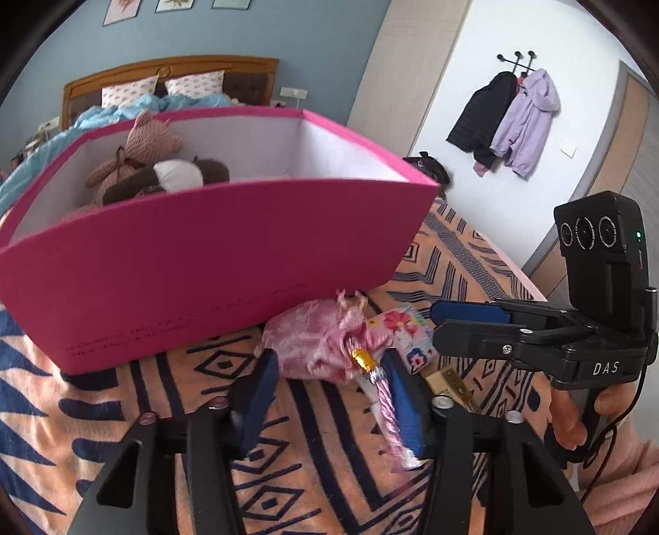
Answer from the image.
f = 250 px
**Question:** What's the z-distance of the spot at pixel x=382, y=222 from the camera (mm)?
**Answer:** Around 157 mm.

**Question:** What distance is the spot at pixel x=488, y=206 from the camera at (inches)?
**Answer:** Around 51.0 in.

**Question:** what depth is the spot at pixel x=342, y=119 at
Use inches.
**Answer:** Around 81.4 in.

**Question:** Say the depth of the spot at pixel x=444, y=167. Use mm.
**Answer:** Around 1474 mm.

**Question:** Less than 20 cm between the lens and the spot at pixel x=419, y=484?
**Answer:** Yep.

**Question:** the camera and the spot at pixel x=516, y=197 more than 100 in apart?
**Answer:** Nope.

